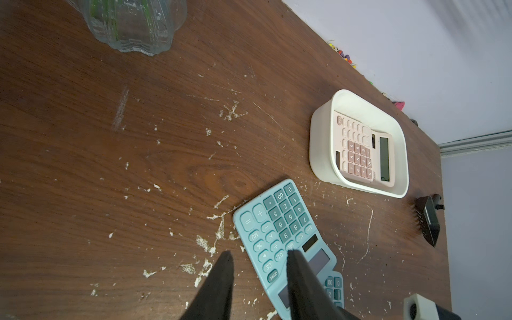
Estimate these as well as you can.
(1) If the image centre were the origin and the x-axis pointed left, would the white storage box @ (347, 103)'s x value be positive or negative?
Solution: Negative.
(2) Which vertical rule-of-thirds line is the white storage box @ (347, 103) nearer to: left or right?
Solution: Right.
